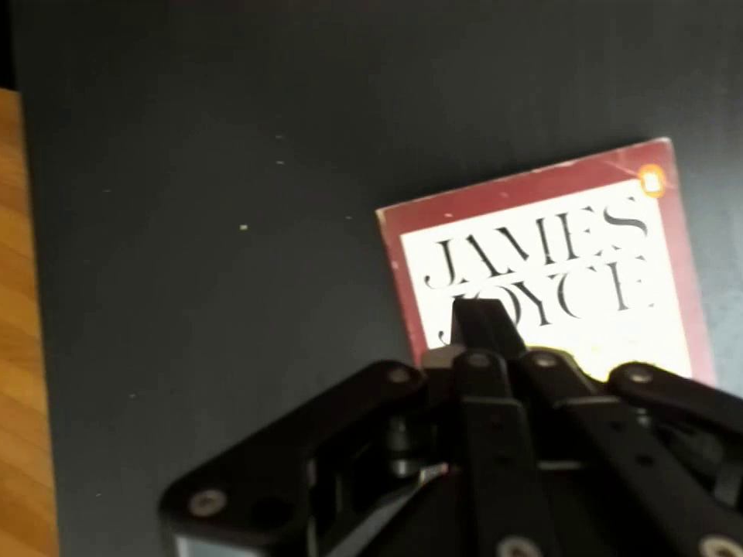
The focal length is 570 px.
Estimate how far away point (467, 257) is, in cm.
22.4
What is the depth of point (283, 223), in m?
0.240
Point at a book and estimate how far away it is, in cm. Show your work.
Pixel: (556, 238)
Edges: (404, 319), (691, 260)
Size in pixels = √((691 − 404)² + (319 − 260)²) = 293 px
Real size ≈ 11.0 cm
Distance = focal length × real size / size in pixels = 570 × 11.0 / 293 = 21.4 cm
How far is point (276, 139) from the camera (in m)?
0.234
